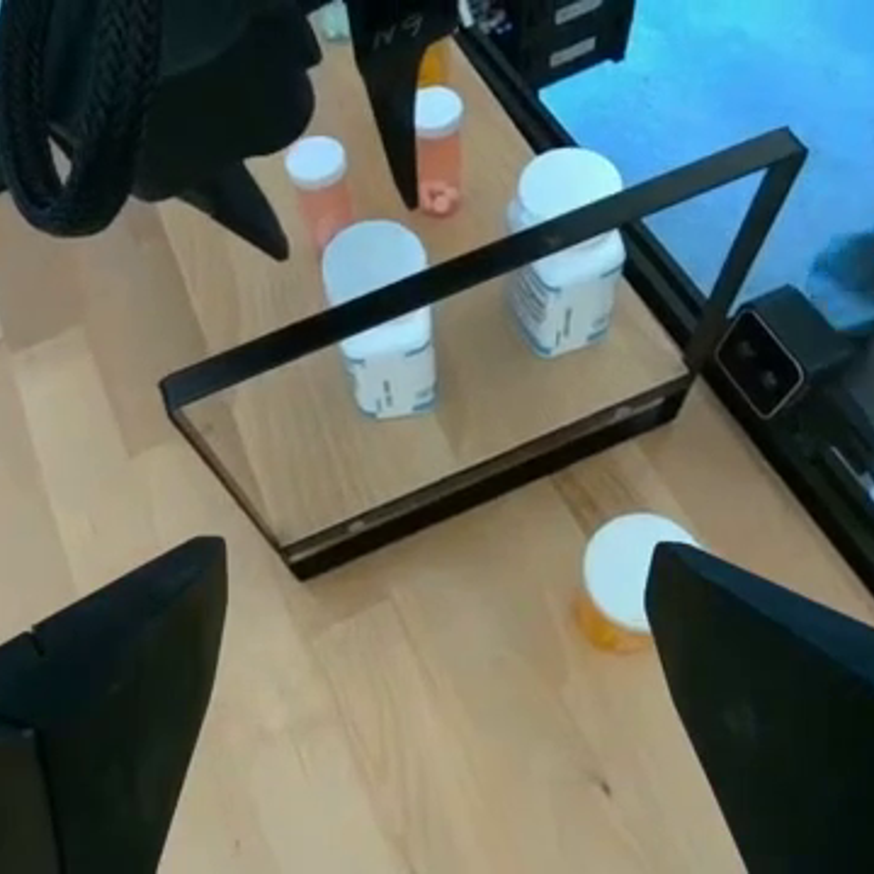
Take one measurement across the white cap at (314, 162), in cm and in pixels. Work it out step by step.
True span ≈ 2.7 cm
Edges: (285, 162), (345, 162)
Span in pixels = 345 - 285 = 60 px
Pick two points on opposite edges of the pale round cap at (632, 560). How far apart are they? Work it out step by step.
True span ≈ 4.4 cm
Edges: (604, 613), (657, 515)
Span in pixels = √((657 - 604)² + (613 - 515)²) = 111 px
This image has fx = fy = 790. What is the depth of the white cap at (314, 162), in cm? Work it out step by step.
Distance from the camera = focal length × true span / span in pixels = 790 × 2.7 / 60 = 35.5 cm
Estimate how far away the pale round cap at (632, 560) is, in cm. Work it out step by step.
Distance from the camera = focal length × true span / span in pixels = 790 × 4.4 / 111 = 31.3 cm
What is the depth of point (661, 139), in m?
1.49
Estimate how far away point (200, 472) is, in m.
0.41
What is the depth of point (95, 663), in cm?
7.0
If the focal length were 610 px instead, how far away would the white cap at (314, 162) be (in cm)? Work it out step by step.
Distance from the camera = focal length × true span / span in pixels = 610 × 2.7 / 60 = 27.4 cm
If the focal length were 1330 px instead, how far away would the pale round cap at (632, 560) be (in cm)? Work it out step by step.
Distance from the camera = focal length × true span / span in pixels = 1330 × 4.4 / 111 = 52.7 cm
